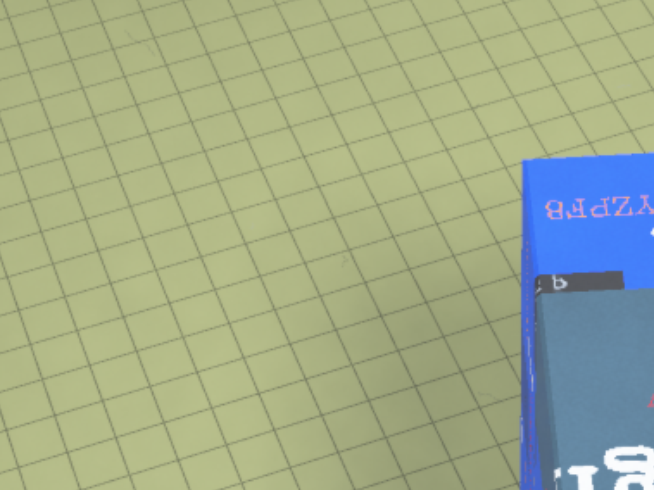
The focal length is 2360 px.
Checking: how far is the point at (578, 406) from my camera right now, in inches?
15.6 inches
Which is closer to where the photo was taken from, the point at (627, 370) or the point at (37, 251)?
the point at (627, 370)
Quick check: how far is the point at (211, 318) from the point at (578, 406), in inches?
11.4 inches
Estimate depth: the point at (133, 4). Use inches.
30.2 inches
